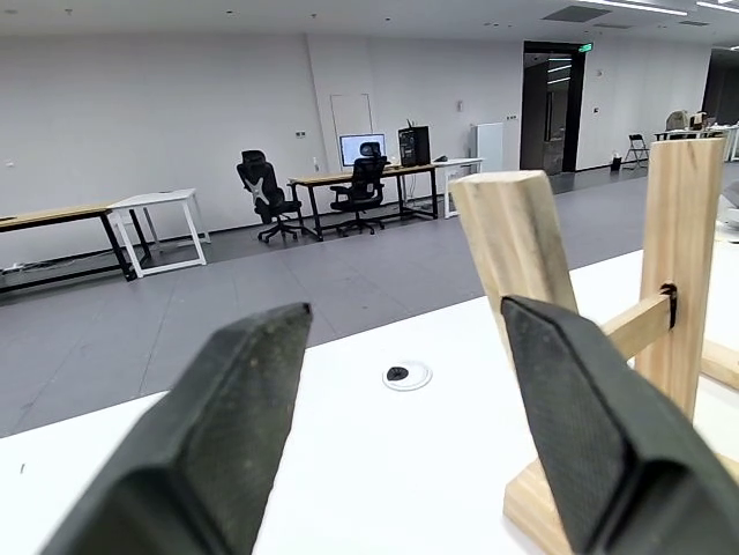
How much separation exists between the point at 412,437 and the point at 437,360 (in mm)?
126

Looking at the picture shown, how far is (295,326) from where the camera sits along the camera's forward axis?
89 mm

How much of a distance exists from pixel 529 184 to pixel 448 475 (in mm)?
244

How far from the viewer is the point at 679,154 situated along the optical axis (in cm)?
19.1

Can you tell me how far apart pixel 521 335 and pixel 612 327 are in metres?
0.138

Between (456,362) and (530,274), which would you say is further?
(456,362)

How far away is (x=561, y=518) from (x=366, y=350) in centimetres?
39.9

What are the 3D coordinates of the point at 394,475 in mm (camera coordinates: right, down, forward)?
(11, 150, 294)

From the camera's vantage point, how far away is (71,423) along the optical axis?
0.386 metres

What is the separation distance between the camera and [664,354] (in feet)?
0.734

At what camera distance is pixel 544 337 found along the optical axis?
7.5 cm

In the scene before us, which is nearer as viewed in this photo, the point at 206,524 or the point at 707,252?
the point at 206,524

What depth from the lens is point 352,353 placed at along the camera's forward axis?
0.463 metres

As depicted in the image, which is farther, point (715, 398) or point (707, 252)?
point (715, 398)

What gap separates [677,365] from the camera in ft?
0.724

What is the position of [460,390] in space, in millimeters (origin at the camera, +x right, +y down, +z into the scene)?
(87, 103, 384)

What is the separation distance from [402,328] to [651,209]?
339 mm

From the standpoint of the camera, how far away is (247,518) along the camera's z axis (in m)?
0.066

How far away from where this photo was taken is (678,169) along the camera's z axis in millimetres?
192

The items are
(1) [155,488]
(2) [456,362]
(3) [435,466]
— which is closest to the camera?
(1) [155,488]

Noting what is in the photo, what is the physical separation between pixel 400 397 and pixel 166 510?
13.51 inches

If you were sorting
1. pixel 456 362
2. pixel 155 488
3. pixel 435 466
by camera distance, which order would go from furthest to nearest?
pixel 456 362, pixel 435 466, pixel 155 488

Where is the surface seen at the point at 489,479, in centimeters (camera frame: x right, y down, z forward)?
(8.7, 14.8, 28.4)
